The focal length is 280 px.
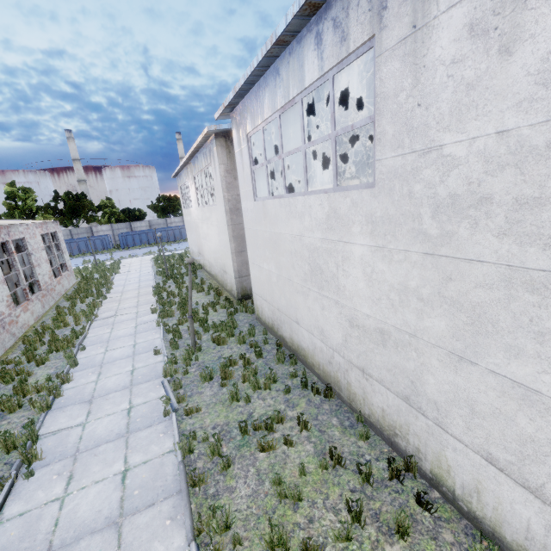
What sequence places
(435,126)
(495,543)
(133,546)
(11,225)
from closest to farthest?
(435,126), (495,543), (133,546), (11,225)

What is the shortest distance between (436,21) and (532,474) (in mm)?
5319

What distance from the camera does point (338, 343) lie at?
6348 millimetres

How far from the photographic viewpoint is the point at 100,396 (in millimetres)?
7840

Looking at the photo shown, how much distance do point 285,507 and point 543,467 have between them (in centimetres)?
360

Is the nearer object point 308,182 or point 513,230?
point 513,230

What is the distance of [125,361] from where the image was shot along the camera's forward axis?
31.5ft

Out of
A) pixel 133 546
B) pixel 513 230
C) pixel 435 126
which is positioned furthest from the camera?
pixel 133 546

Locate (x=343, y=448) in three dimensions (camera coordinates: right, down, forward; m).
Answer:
(1.36, 3.44, 5.47)

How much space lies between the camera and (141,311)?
14.4 metres

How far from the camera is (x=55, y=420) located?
6.97 metres

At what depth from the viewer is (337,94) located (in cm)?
1010

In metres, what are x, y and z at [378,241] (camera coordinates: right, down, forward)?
(1.73, -0.57, 4.62)

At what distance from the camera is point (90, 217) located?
49125mm

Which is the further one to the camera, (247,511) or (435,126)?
(247,511)

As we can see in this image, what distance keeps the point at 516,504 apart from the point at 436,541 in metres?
1.28

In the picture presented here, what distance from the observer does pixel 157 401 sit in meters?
7.38

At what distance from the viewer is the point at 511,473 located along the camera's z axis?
3.39 m

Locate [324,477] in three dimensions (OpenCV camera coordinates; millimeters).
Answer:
(875, 3633, 4957)

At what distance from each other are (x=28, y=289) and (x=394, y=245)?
19.8 metres

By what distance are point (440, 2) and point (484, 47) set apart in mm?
838

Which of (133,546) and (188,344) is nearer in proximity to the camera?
(133,546)

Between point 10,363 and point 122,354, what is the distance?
4.20 m
